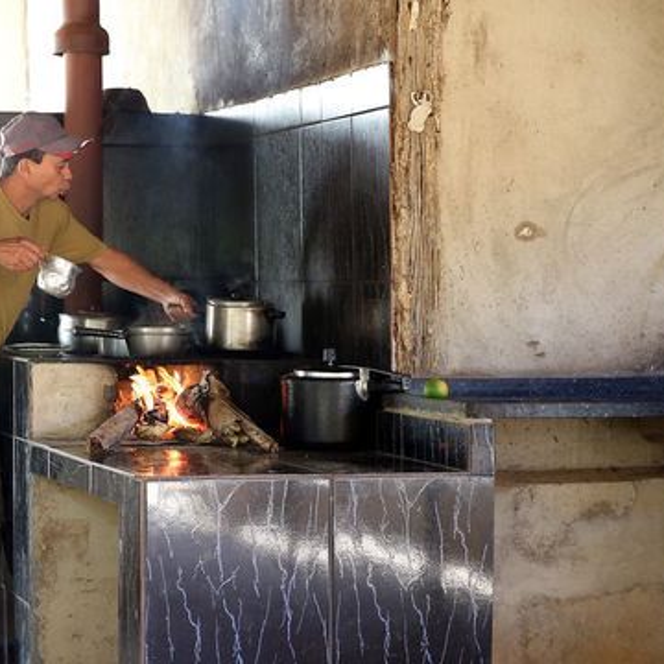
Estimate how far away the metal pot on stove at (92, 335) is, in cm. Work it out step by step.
Endpoints: (57, 335), (125, 338)
True size ≈ 28.1 cm
Apparent size = √((125 − 57)² + (338 − 335)²) = 68 px
Focal length ≈ 1650 px
Distance = focal length × true size / apparent size = 1650 × 28.1 / 68 = 681.8 cm
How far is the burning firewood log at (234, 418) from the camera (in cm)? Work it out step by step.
Endpoints: (205, 374), (276, 452)
True size ≈ 39.7 cm
Apparent size = √((276 − 205)² + (452 − 374)²) = 105 px
Distance = focal length × true size / apparent size = 1650 × 39.7 / 105 = 623.9 cm
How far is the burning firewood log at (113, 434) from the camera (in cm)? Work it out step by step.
Endpoints: (87, 451), (139, 412)
True size ≈ 23.6 cm
Apparent size = √((139 − 87)² + (451 − 412)²) = 65 px
Distance = focal length × true size / apparent size = 1650 × 23.6 / 65 = 599.1 cm
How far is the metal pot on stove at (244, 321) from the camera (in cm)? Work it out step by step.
Endpoints: (204, 313), (283, 317)
True size ≈ 32.0 cm
Apparent size = √((283 − 204)² + (317 − 313)²) = 79 px
Distance = focal length × true size / apparent size = 1650 × 32.0 / 79 = 668.4 cm
